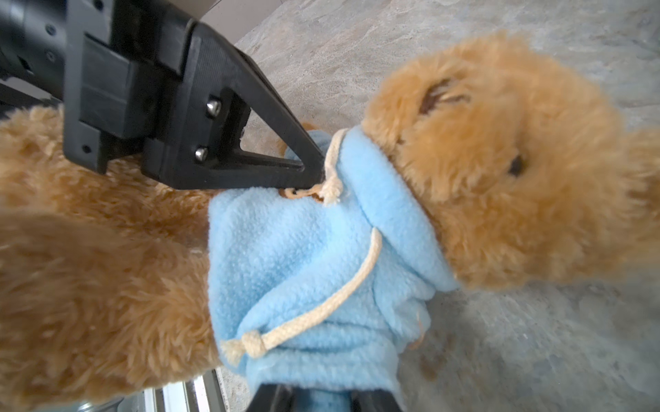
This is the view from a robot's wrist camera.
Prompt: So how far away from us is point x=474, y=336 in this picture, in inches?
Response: ~5.5 in

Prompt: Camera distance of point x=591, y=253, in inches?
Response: ~3.5 in

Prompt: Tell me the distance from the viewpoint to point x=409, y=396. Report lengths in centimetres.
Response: ~13.8 cm

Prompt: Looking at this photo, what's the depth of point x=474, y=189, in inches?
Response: ~3.5 in

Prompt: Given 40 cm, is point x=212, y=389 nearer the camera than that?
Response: yes

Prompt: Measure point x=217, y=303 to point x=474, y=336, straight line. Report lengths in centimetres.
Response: ~14.6 cm

